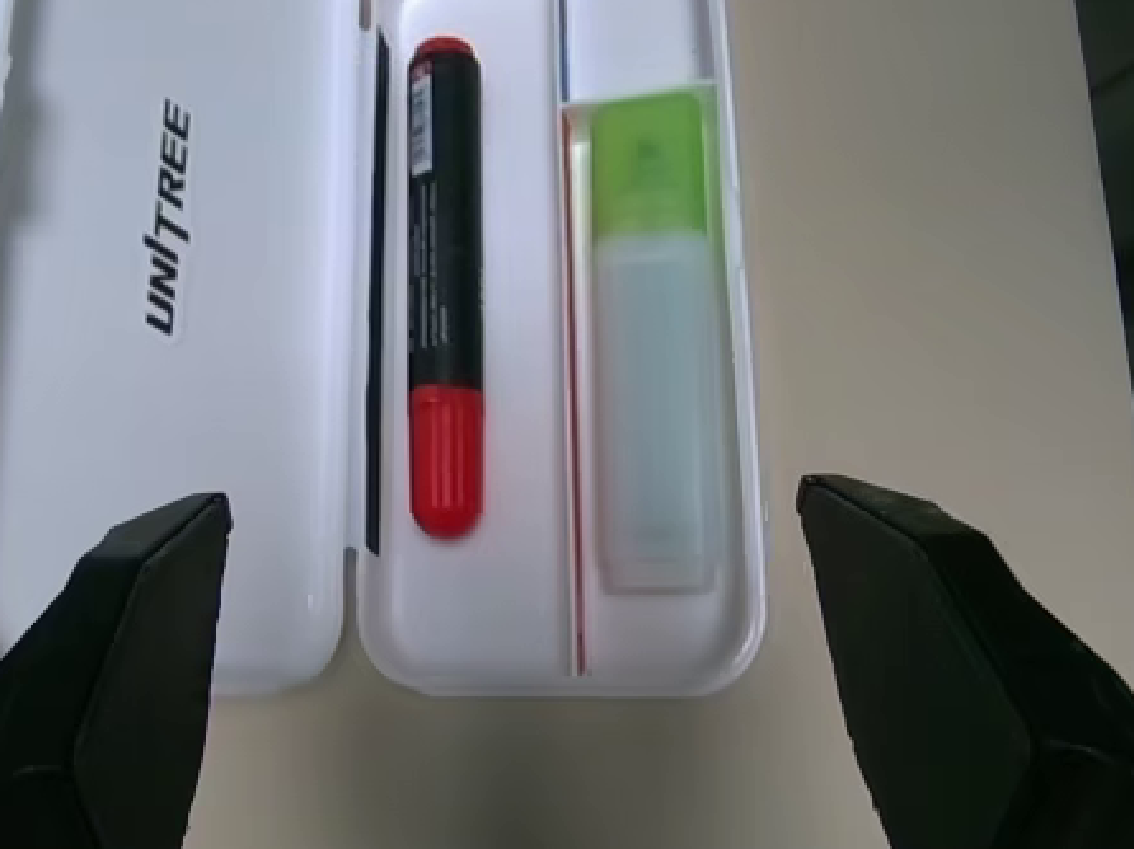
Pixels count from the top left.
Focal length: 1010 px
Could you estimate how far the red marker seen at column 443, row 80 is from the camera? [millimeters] 244 millimeters
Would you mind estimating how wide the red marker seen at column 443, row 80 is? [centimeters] 1.6 centimeters
